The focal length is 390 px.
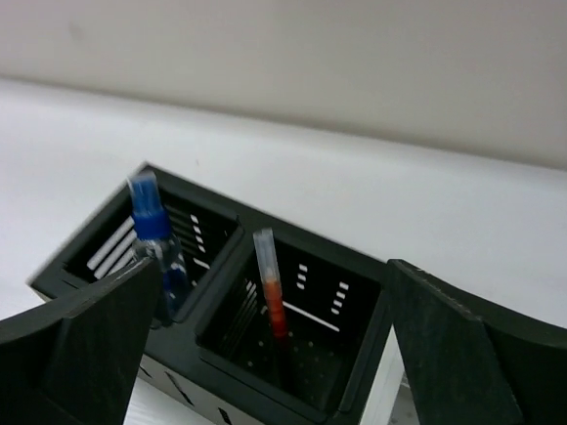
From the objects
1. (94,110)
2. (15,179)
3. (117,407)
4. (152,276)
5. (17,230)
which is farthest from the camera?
(94,110)

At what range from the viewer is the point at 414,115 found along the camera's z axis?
0.45m

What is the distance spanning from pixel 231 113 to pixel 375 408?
0.41 metres

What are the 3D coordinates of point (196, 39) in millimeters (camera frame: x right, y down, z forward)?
(-98, -195, 429)

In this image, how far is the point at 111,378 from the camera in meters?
0.11

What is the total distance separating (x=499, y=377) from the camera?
2.96 inches

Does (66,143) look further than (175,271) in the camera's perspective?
Yes

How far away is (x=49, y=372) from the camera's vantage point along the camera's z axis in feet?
0.25

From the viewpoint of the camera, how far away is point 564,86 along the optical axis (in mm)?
392

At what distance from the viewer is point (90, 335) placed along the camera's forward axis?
0.10 meters

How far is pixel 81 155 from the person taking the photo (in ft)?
1.46

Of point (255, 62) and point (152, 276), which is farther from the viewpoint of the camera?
point (255, 62)

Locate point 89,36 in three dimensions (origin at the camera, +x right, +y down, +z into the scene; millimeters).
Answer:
(-234, -212, 453)

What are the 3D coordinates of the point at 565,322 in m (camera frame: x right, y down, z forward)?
(0.245, 0.096, 0.340)

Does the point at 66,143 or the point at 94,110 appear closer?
the point at 66,143

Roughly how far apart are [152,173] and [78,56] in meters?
0.34

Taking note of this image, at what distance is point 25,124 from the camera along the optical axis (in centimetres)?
47.5

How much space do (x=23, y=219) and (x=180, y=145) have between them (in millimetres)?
185

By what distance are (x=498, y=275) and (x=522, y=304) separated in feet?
0.10

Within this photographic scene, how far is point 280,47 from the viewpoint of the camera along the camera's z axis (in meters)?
0.42

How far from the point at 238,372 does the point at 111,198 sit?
138mm

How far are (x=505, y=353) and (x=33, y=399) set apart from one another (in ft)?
0.30

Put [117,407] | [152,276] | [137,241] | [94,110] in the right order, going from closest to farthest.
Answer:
[117,407] → [152,276] → [137,241] → [94,110]
